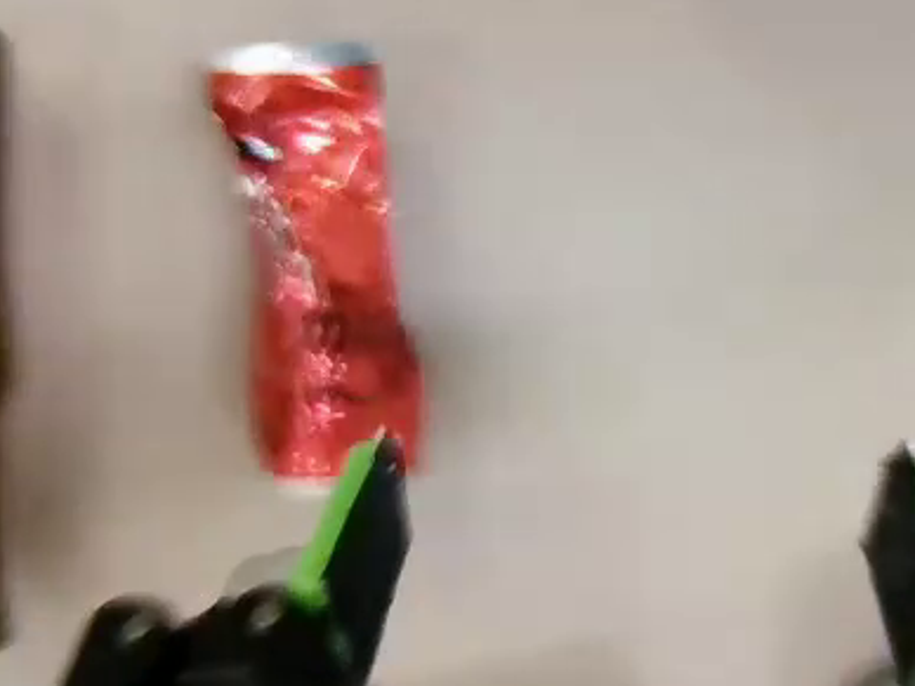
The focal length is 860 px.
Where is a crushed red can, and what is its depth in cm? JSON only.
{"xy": [336, 378], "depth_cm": 23.4}
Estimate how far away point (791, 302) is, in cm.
34.5
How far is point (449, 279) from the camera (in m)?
0.297
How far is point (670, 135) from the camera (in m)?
0.325
